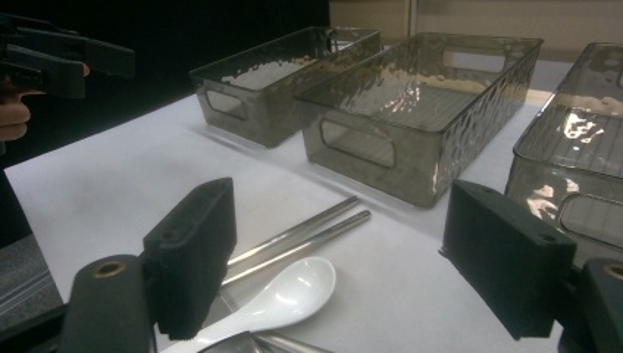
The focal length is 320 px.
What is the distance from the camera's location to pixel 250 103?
0.370 metres

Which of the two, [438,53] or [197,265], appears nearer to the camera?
[197,265]

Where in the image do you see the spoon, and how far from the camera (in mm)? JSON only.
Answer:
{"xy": [279, 299], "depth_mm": 226}

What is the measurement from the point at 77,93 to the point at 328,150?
0.212 metres

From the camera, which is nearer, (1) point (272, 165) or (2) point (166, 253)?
(2) point (166, 253)

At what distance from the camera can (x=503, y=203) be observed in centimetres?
7.6

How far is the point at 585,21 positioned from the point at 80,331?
165.2 cm

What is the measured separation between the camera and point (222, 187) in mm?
94

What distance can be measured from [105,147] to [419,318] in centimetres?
46.3

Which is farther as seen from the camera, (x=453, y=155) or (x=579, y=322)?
(x=453, y=155)

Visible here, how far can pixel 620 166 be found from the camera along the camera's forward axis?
291 millimetres

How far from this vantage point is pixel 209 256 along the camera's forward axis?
81 millimetres

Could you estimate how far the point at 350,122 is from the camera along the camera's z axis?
280 mm

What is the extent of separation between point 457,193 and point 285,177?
267 mm

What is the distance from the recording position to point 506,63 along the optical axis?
1.325ft

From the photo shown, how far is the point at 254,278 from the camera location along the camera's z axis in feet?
0.797

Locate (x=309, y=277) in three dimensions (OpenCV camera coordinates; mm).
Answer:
(-1, 72, 229)

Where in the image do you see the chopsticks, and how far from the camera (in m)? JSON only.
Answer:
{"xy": [301, 236], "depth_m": 0.272}

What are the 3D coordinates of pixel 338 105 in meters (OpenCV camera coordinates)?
(0.032, -0.083, 0.374)
